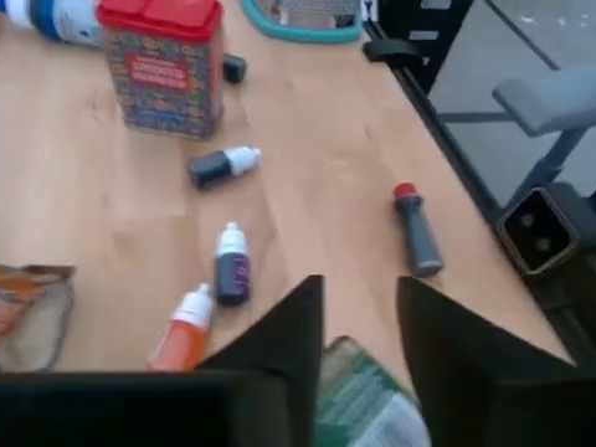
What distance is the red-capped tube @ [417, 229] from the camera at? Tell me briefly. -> Close to 0.246 m.
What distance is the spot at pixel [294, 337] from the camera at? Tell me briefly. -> Close to 0.071 m.
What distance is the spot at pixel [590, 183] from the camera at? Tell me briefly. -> Close to 1.586 m.
